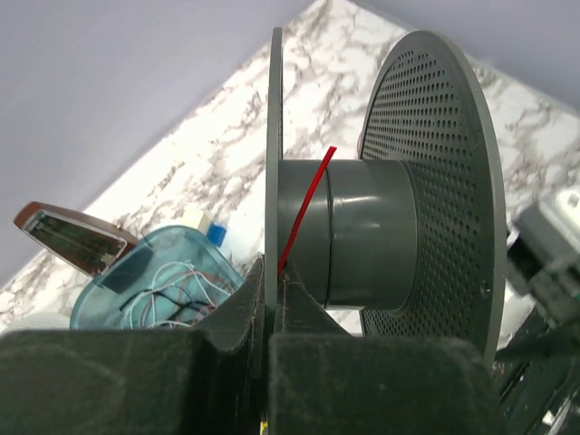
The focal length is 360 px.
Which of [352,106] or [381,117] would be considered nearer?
[381,117]

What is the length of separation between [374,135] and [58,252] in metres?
0.490

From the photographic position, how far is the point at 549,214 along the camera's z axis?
0.213 metres

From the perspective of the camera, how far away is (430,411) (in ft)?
0.098

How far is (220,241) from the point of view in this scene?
0.629 m

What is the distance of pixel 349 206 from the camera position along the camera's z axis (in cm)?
15.3

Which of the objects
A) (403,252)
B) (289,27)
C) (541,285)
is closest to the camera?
(403,252)

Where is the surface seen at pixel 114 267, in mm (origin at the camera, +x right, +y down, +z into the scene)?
(-280, 72, 556)

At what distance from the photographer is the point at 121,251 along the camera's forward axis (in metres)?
0.575

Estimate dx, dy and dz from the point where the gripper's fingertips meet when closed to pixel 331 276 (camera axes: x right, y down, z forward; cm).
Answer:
(2.3, 0.5, 0.5)

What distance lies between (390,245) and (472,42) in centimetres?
75.4

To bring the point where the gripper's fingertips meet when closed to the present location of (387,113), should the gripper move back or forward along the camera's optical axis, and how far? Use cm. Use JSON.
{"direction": "forward", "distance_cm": 4.2}

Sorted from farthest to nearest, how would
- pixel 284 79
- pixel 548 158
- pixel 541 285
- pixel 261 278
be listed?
1. pixel 284 79
2. pixel 548 158
3. pixel 541 285
4. pixel 261 278

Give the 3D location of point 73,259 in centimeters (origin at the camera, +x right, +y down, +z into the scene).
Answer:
(-32.7, 5.7, 52.6)

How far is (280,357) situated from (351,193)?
0.128m

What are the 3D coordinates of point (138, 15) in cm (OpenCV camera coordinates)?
(-24.1, -32.1, 54.7)

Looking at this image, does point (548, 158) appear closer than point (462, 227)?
No

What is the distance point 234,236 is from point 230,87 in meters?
0.337

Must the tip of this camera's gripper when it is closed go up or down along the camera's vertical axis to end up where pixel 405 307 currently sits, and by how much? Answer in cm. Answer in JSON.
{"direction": "down", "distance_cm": 2.1}

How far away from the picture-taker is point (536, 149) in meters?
0.620

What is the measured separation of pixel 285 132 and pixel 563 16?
0.501 metres

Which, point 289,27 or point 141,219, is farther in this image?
point 289,27

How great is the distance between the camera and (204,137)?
0.720 metres

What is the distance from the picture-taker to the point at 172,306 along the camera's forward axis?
596 millimetres

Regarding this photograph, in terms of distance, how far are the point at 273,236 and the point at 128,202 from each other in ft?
2.196

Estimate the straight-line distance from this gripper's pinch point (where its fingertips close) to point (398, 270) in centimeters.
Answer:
5.2

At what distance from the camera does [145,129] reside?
694 millimetres
